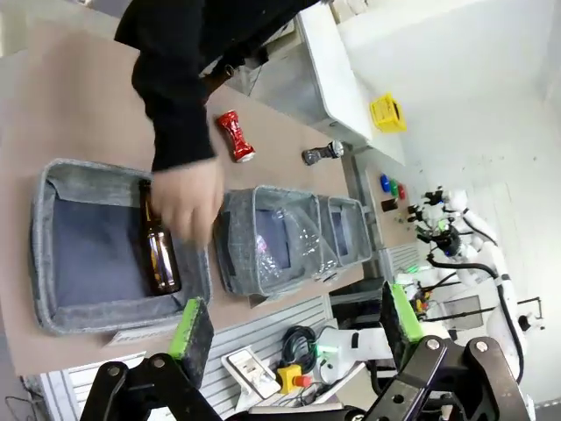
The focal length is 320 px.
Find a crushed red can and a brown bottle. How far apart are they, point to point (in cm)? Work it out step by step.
Crushed red can: pixel (242, 151), depth ≈ 74.1 cm
Brown bottle: pixel (159, 253), depth ≈ 48.8 cm
Offset in the image plane ≈ 23.9 cm
Depth offset = 74.1 − 48.8 = 25.3 cm
Total distance = √(offset in the image plane² + depth offset²) = √(23.9² + 25.3²) = 34.8 cm
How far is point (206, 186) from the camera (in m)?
0.39
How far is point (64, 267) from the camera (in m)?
0.38
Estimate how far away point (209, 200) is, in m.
0.40
